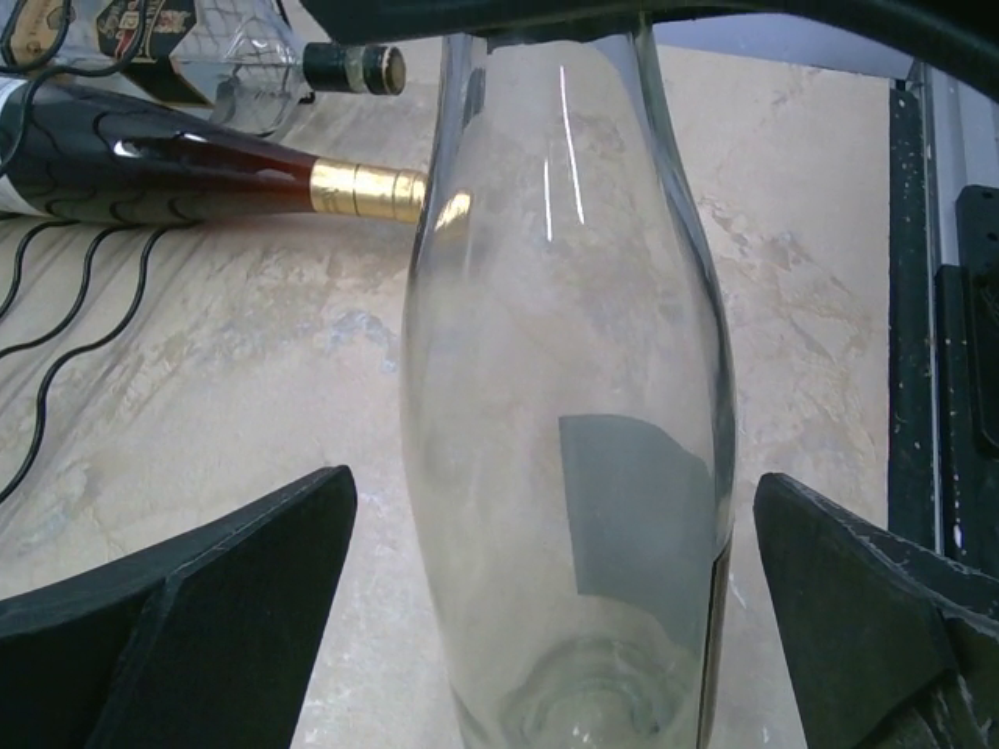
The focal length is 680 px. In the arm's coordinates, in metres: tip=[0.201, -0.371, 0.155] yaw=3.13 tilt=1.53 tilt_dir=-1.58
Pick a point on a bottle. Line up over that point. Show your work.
Bottle: at (120, 163)
Spot straight below the gripper: (578, 677)
Error right in the picture ≈ -0.246 m
Error up in the picture ≈ 0.242 m
Picture right, in the arm's axes = (cos(yaw), sin(yaw)) = (cos(3.13), sin(3.13)) = (-1.000, 0.012)
Picture up, in the arm's axes = (-sin(yaw), cos(yaw)) = (-0.012, -1.000)
Move = error right × picture right + error up × picture up = -0.246 × (-1.000, 0.012) + 0.242 × (-0.012, -1.000) = (0.243, -0.245) m
Goal = tip + move = (0.201, -0.371) + (0.243, -0.245) = (0.444, -0.616) m
Distance to move = √(0.243² + (-0.245)²) = 0.345 m
Already lined up (within 0.02 m)? 0.345 ≥ 0.02, so no
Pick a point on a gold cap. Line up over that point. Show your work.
Gold cap: at (355, 188)
Spot straight below the gripper: (578, 677)
Error right in the picture ≈ -0.121 m
Error up in the picture ≈ 0.236 m
Picture right, in the arm's axes = (cos(yaw), sin(yaw)) = (cos(3.13), sin(3.13)) = (-1.000, 0.012)
Picture up, in the arm's axes = (-sin(yaw), cos(yaw)) = (-0.012, -1.000)
Move = error right × picture right + error up × picture up = -0.121 × (-1.000, 0.012) + 0.236 × (-0.012, -1.000) = (0.118, -0.237) m
Goal = tip + move = (0.201, -0.371) + (0.118, -0.237) = (0.319, -0.608) m
Distance to move = √(0.118² + (-0.237)²) = 0.265 m
Already lined up (within 0.02 m)? 0.265 ≥ 0.02, so no
